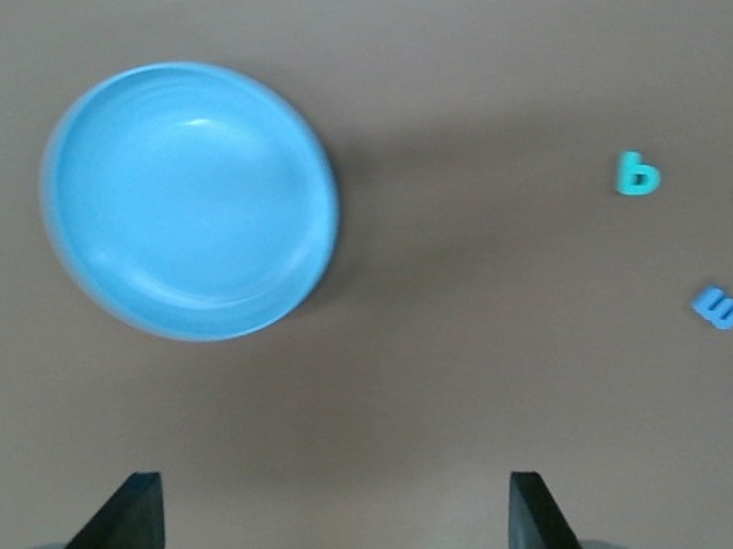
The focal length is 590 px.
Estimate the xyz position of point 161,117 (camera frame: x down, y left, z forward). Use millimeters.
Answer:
(-108, 141, 403)

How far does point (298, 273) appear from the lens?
1.412ft

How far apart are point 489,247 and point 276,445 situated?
0.246 metres

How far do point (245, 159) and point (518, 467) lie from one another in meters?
0.348

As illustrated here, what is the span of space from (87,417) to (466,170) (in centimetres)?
37.2

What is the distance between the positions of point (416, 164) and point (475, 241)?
7.4 centimetres

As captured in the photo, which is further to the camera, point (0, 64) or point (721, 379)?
point (721, 379)

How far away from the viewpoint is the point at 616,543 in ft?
1.799

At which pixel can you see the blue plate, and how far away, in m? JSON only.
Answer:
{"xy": [188, 199], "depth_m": 0.423}

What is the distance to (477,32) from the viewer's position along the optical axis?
385mm

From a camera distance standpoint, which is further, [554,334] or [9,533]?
[9,533]

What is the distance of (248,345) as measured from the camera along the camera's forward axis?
47.2cm

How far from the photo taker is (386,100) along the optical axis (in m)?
0.402

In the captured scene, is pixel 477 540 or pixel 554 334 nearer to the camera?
pixel 554 334

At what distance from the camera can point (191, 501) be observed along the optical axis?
0.530m

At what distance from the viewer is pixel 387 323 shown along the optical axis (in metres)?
0.464

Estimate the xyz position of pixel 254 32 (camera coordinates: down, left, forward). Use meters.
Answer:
(-0.161, 0.074, 0.386)

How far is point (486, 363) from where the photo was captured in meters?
0.477
